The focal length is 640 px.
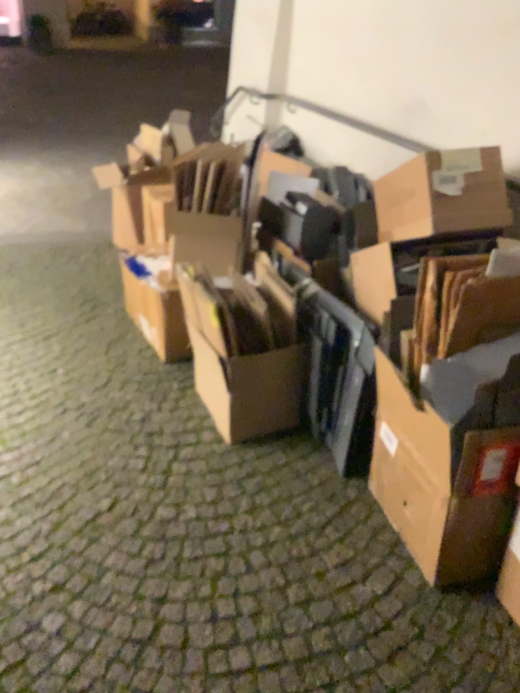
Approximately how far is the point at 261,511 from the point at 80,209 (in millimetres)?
3527

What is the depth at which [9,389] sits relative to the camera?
244 centimetres

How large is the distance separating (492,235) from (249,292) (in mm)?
779

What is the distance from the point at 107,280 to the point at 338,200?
5.07 feet

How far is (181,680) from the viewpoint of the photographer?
4.66 ft

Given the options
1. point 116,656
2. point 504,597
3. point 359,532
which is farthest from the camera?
point 359,532

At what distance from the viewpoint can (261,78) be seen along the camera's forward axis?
3.77m

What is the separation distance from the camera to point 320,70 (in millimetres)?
3230

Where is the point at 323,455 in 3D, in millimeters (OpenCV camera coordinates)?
(217, 369, 2170)

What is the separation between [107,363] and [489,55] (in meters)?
1.82

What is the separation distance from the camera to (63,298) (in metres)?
3.23

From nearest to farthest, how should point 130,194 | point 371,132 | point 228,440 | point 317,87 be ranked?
point 228,440 → point 371,132 → point 317,87 → point 130,194

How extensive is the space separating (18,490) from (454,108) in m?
1.96

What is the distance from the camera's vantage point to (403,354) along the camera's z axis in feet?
5.67

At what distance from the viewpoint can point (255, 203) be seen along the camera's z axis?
2.70 metres

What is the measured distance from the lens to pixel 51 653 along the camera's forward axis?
1.47 metres

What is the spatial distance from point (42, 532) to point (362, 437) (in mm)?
1059

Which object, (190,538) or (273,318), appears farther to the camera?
(273,318)

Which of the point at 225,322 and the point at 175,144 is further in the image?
the point at 175,144

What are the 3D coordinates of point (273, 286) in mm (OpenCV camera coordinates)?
(46, -207, 2184)

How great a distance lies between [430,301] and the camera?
1560 mm

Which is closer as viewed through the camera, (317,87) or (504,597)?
(504,597)

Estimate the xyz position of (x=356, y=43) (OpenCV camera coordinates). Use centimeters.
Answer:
(44, -138, 288)
